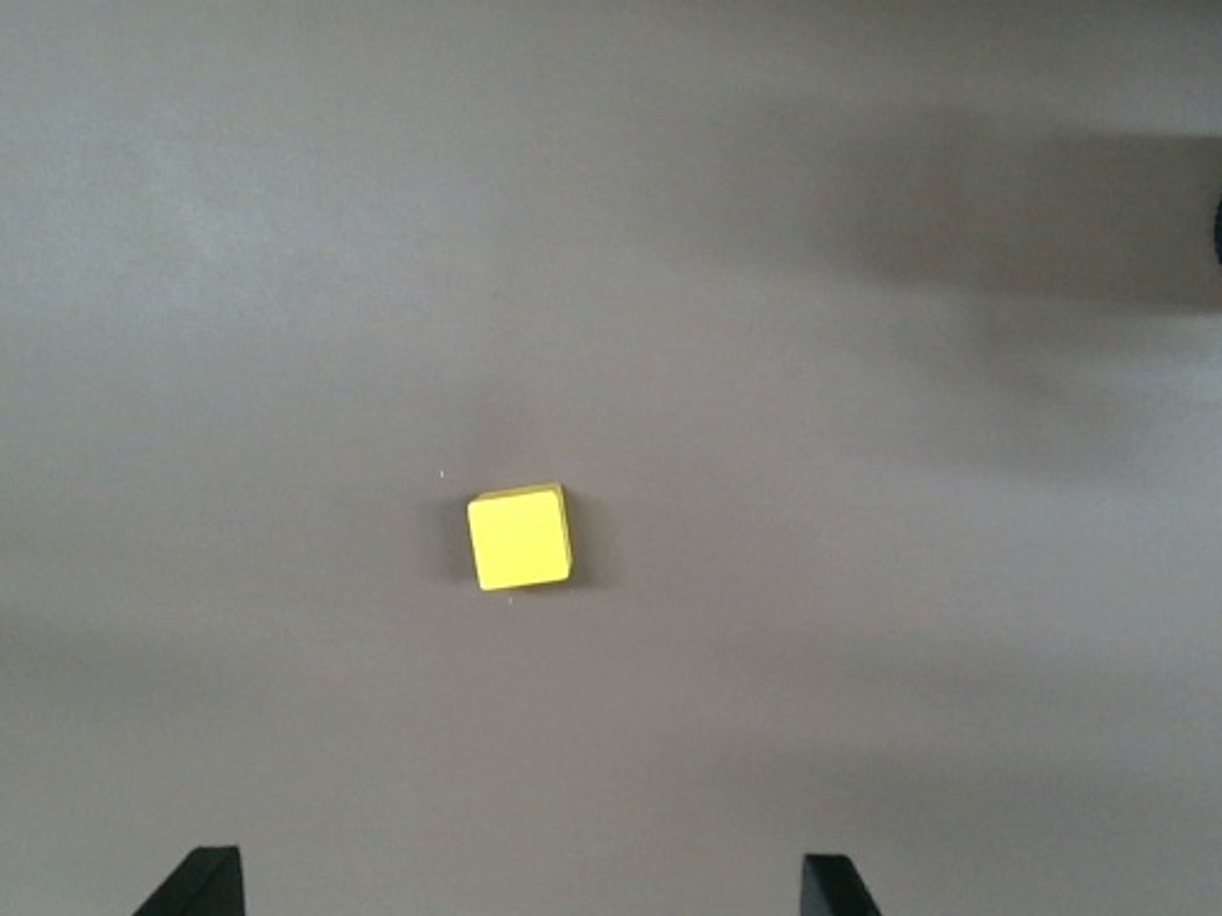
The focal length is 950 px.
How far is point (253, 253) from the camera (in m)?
0.542
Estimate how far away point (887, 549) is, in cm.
56.1
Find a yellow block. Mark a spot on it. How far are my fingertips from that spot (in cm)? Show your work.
Where the fingertips would meet: at (531, 878), depth ~ 16.4 cm
Yellow block: at (517, 540), depth ~ 51.4 cm
Ahead = object depth - fingertip depth = 51.4 - 16.4 = 35.0 cm
Right of the fingertips ~ -3.0 cm
Down from the fingertips ~ -5.6 cm
Distance = sqrt(ahead**2 + right**2 + down**2) = sqrt(35.0**2 + (-3.0)**2 + (-5.6)**2) = 35.6 cm
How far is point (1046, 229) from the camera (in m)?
0.533
